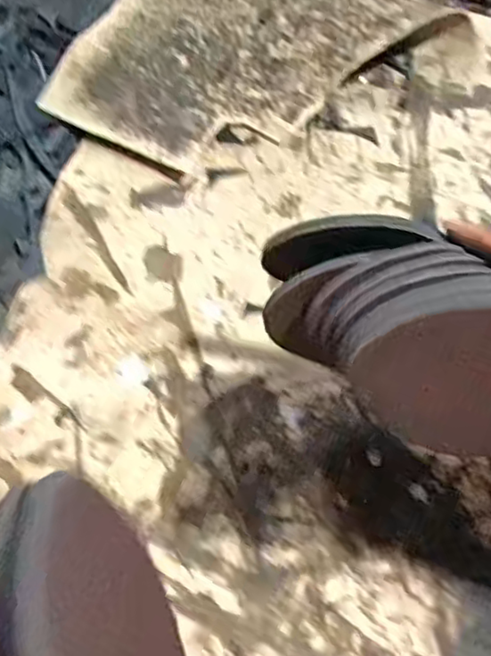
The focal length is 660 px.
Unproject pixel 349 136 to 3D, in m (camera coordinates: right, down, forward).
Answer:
(0.096, -0.178, 0.626)

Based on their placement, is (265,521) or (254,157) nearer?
(265,521)

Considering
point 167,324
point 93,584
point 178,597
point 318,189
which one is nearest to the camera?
point 93,584

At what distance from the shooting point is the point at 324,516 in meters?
0.513

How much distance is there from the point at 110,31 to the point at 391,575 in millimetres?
544

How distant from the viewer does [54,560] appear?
328 millimetres

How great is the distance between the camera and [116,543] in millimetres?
352

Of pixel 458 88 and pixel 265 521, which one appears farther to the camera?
pixel 458 88

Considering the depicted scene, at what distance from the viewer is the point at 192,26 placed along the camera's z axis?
641 mm

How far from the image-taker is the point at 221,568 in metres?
0.498

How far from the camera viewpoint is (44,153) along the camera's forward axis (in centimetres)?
61.0

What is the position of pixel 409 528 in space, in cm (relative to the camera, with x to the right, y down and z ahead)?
(12.4, 15.3, 51.2)

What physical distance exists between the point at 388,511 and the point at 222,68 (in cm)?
42.7

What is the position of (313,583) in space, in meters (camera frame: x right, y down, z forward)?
(0.050, 0.190, 0.495)

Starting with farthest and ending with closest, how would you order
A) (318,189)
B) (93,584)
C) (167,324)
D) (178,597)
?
(318,189)
(167,324)
(178,597)
(93,584)

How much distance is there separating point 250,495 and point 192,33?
434 millimetres

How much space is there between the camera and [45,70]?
0.635 metres

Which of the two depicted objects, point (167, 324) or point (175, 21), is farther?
point (175, 21)

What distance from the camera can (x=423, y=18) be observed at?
618 mm

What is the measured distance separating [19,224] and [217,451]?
0.885 ft

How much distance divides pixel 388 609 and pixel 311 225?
0.935ft

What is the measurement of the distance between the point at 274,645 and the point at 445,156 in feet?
1.446

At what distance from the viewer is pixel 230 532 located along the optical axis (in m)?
0.506
